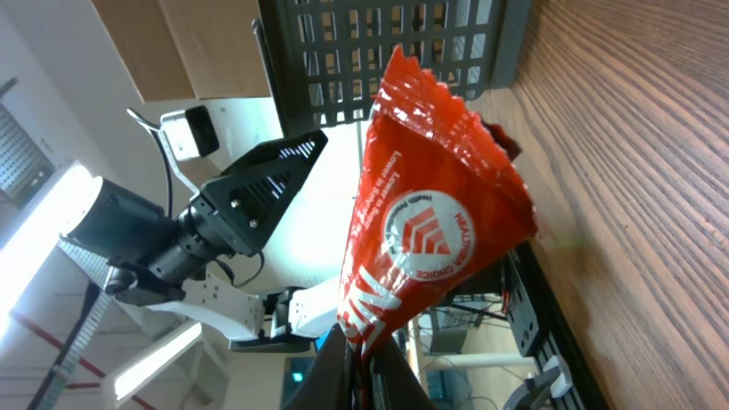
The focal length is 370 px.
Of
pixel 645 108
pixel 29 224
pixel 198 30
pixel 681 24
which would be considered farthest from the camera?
pixel 29 224

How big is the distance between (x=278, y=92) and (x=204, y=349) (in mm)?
3697

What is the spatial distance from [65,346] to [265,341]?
258.9 centimetres

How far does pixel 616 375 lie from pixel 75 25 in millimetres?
2716

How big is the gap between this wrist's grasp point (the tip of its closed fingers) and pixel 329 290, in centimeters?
41.3

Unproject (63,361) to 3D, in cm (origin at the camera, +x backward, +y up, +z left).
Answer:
(-227.8, -98.3, 185.5)

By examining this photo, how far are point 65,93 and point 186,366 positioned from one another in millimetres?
2356

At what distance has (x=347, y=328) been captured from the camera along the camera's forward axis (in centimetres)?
7.8

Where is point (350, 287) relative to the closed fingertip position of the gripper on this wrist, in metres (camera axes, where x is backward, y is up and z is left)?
(0.017, 0.017, 0.002)

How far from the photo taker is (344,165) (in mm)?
2931

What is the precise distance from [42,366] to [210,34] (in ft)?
8.429

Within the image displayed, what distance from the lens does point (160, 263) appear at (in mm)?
355

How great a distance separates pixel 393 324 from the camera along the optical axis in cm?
7.5

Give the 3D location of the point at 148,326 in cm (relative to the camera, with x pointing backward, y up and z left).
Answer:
(-287.3, -96.0, 166.5)

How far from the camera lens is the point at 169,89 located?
0.930m

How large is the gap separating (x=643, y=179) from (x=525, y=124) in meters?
0.186

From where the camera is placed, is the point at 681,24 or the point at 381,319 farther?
the point at 681,24

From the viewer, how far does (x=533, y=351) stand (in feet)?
1.202

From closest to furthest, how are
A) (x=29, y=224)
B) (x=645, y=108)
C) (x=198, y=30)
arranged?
1. (x=645, y=108)
2. (x=198, y=30)
3. (x=29, y=224)

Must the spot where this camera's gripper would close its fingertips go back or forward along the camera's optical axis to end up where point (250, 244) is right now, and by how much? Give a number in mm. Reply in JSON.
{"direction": "forward", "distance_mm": 196}

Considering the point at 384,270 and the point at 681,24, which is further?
the point at 681,24

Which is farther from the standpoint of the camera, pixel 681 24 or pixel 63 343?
pixel 63 343

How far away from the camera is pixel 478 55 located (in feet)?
1.352

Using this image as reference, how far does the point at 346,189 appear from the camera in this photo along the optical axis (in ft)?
10.111

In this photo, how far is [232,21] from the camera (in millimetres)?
821

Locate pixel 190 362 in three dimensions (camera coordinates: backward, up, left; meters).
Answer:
(-3.309, -1.434, 1.536)

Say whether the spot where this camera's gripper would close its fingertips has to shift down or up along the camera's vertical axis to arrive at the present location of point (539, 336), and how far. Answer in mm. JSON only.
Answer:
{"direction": "down", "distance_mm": 93}
